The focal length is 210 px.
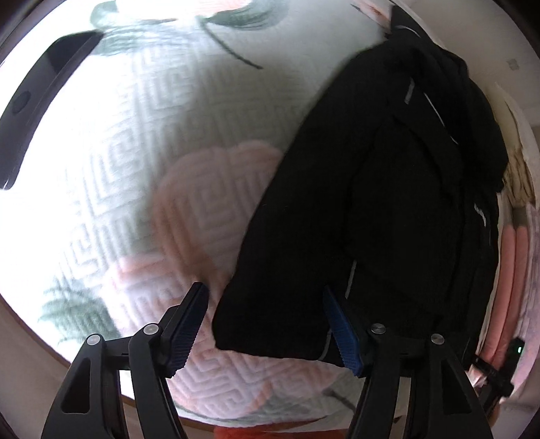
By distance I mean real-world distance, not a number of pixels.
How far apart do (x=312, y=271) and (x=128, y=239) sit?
10.6cm

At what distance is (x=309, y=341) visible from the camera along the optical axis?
120mm

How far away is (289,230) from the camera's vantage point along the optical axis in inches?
4.78

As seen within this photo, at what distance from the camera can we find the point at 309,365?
134 millimetres

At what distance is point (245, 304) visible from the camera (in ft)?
0.372

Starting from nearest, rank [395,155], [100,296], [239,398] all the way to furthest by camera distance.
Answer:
[100,296], [239,398], [395,155]

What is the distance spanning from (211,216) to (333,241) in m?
0.076

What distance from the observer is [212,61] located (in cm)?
11.9

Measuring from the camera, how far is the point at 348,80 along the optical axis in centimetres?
14.6

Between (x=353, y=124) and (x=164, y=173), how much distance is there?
131 mm

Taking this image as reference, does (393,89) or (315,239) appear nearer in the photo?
(315,239)

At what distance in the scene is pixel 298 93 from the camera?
0.139 metres

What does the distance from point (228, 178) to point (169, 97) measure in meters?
0.067

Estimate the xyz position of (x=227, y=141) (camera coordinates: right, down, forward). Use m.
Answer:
(-0.025, -0.047, 0.121)

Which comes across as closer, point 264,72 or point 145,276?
point 145,276

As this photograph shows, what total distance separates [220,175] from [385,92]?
16.7 centimetres

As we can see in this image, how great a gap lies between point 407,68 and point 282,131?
19.7 cm

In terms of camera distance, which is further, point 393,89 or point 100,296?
point 393,89

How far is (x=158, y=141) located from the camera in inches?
4.16

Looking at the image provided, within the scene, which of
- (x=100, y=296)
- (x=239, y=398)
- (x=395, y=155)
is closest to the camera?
(x=100, y=296)

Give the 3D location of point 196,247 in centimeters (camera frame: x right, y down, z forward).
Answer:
(-4.0, 1.5, 11.2)

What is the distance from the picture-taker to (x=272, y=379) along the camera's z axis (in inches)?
4.87

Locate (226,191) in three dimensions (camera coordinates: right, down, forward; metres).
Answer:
(-0.025, -0.016, 0.120)
